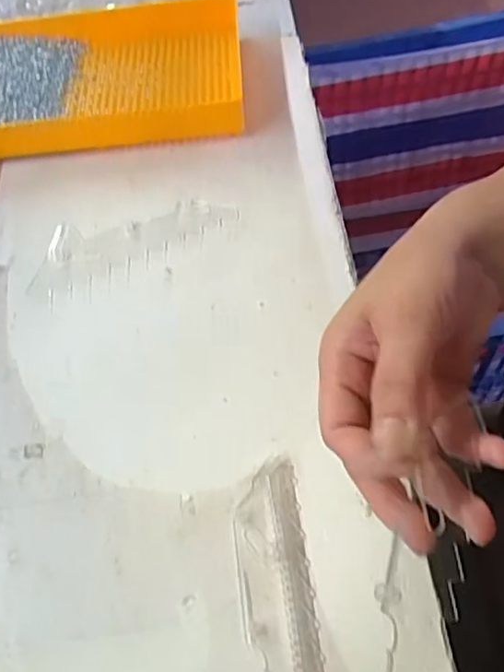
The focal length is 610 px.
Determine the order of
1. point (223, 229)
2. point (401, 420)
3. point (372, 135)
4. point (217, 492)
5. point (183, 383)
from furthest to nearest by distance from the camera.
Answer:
point (372, 135) > point (223, 229) > point (183, 383) > point (217, 492) > point (401, 420)

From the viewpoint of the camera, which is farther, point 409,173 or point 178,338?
point 409,173

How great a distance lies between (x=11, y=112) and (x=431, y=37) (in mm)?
798

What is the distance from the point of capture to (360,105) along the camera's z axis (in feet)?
3.714

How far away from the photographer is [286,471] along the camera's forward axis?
0.351 m

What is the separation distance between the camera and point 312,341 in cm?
39.1

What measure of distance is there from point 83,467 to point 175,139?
270 mm

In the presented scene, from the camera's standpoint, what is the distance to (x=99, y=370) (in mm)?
398

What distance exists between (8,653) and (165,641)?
0.081m

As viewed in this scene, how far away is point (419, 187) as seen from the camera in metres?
1.331

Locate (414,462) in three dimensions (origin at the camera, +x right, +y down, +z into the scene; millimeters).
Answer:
(66, 51, 247)

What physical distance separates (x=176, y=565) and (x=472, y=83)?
109.4cm

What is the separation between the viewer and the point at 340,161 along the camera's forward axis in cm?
123.0

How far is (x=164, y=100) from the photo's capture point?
0.514m

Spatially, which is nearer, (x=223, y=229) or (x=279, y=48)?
(x=223, y=229)

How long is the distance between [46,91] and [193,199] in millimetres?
180

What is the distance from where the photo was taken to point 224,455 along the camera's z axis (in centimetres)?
35.9

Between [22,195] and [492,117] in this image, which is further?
[492,117]

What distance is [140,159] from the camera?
49.1 cm

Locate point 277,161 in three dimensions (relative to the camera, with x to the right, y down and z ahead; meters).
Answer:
(0.020, -0.138, 0.477)

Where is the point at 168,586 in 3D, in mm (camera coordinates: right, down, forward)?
(-45, 134, 326)

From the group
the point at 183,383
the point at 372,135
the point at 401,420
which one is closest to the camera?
the point at 401,420

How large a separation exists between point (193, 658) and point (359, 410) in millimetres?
153
